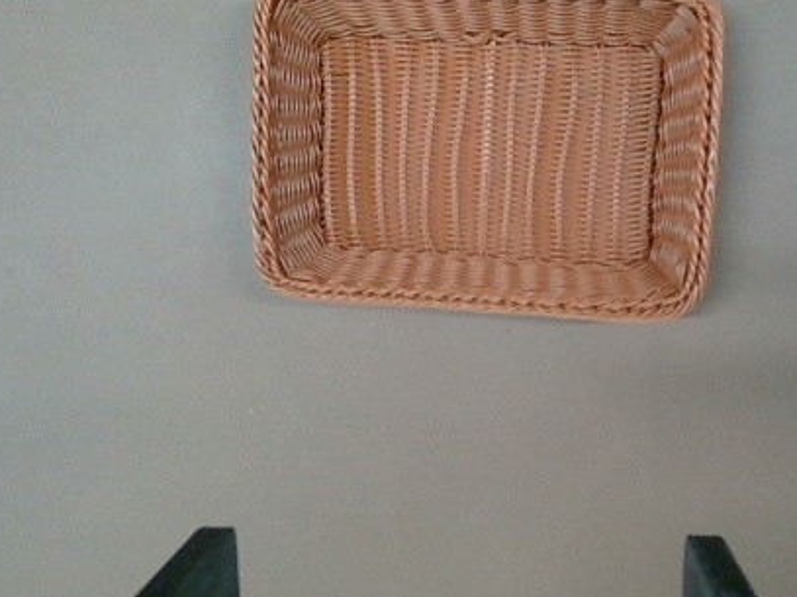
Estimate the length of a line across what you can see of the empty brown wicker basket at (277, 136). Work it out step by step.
Physical size: about 34.5 cm
Opposite edges: (251, 135), (716, 153)
Apparent size = sqrt((716 - 251)^2 + (153 - 135)^2) = 465 px
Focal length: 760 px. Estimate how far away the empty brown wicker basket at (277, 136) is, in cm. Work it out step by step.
Distance from the camera = focal length * physical size / apparent size = 760 * 34.5 / 465 = 56.4 cm
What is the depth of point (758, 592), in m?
0.645
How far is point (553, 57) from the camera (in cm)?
60.2
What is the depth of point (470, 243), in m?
0.626
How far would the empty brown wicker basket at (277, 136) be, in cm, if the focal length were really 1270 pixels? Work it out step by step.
Distance from the camera = focal length * physical size / apparent size = 1270 * 34.5 / 465 = 94.2 cm
